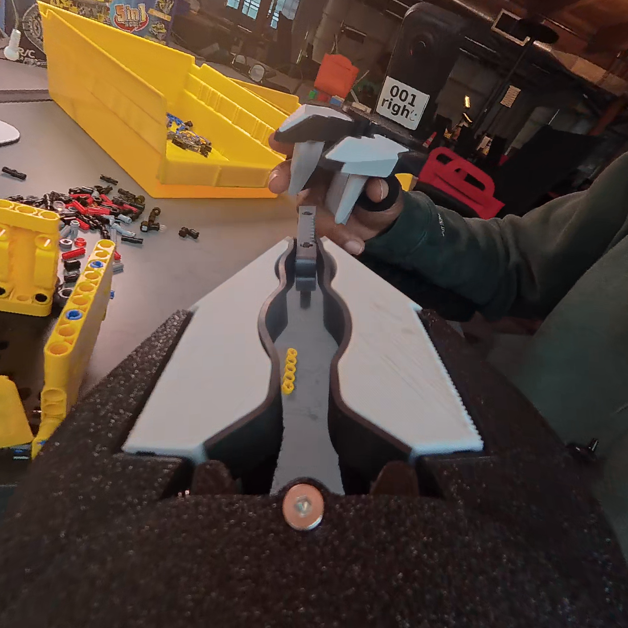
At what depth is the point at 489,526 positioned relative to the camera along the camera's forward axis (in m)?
0.054

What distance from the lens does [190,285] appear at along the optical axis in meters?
0.283

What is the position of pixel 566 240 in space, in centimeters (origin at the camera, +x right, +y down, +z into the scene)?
(24.4, -7.4, 34.4)

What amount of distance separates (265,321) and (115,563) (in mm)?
55

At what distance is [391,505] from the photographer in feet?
0.182

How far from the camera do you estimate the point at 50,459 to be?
0.212 feet

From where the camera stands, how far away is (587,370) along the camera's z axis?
9.50 inches

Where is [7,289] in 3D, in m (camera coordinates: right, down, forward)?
(-0.143, -0.013, 0.166)

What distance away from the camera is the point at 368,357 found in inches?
3.30

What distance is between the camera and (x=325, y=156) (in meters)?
0.174

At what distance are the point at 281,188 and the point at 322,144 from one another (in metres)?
0.040

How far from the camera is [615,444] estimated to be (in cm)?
21.0

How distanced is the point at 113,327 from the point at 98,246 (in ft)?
0.254

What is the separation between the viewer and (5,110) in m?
0.369

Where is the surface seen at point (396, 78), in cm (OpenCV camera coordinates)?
(6.5, -19.0, 26.9)

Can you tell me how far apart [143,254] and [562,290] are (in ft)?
1.330

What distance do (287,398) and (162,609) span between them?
193mm
